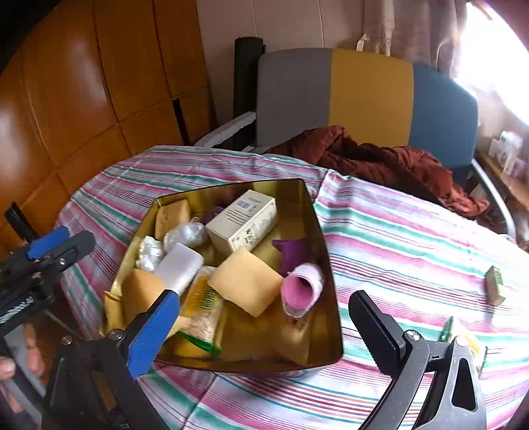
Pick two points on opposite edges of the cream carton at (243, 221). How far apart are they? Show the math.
Actual span ~ 6.9 cm
Opposite edges: (229, 204), (260, 241)
Span in pixels = sqrt((260 - 229)**2 + (241 - 204)**2) = 48 px
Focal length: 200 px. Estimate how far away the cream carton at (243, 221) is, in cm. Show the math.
Depth = focal length * actual span / span in pixels = 200 * 6.9 / 48 = 28.8 cm
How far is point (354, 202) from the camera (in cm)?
34.8
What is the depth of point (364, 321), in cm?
8.6
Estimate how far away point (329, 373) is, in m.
0.169
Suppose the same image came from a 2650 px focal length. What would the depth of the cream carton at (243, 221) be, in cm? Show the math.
Depth = focal length * actual span / span in pixels = 2650 * 6.9 / 48 = 380.9 cm
